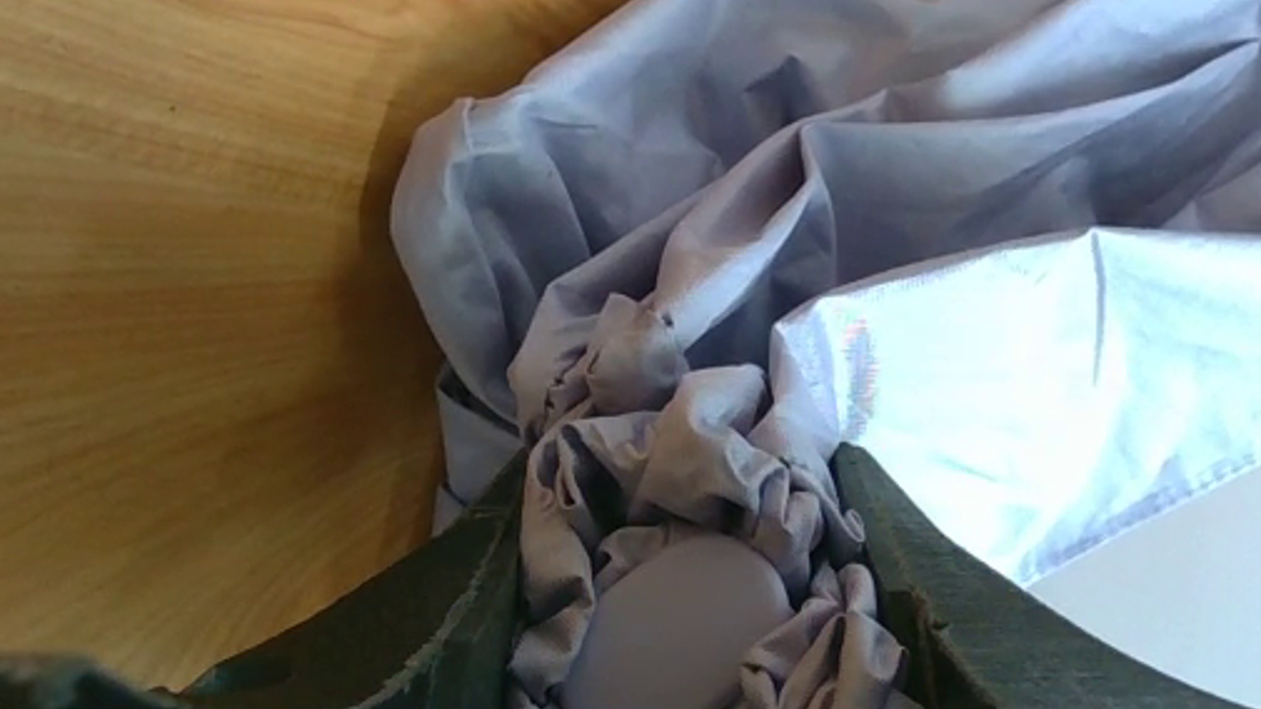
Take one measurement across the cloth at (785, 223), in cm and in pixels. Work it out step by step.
Actual size ≈ 10.8 cm
Opposite edges: (605, 24), (1080, 550)
Apparent size = √((1080 - 605)² + (550 - 24)²) = 709 px
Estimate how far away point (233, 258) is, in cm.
11.8
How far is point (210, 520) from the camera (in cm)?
12.4
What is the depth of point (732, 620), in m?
0.101
